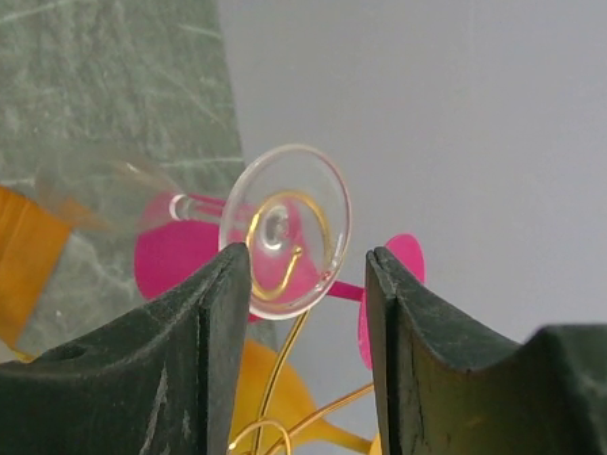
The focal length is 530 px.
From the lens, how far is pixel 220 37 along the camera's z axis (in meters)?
0.604

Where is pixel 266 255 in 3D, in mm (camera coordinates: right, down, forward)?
(-15, 11, 216)

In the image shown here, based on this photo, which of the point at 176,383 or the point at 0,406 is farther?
the point at 176,383

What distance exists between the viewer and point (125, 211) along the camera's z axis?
21.20 inches

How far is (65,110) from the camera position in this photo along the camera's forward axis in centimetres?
47.5

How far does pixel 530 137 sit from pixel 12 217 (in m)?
0.435

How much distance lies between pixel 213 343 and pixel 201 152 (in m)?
0.529

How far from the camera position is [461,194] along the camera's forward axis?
50.9cm

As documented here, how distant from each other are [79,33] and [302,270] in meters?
0.370

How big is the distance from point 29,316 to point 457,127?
419 mm

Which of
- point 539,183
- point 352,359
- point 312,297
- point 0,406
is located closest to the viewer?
point 0,406

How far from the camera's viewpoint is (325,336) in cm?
71.1

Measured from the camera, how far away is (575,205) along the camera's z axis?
0.448 metres

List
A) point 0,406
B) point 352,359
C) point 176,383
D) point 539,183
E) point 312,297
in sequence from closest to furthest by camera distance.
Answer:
point 0,406 → point 176,383 → point 312,297 → point 539,183 → point 352,359

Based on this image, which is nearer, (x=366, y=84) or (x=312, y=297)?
(x=312, y=297)

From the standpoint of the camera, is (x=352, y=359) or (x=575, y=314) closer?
(x=575, y=314)

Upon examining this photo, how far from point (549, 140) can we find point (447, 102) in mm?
95

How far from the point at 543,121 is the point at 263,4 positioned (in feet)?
1.024

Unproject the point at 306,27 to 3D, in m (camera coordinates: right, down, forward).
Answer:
(0.004, -0.206, 0.536)

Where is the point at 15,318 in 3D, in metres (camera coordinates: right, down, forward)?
(-0.237, 0.075, 0.454)

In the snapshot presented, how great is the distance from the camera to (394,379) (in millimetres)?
98

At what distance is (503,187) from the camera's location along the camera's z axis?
0.480m

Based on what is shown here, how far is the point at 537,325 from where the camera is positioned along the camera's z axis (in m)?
0.517
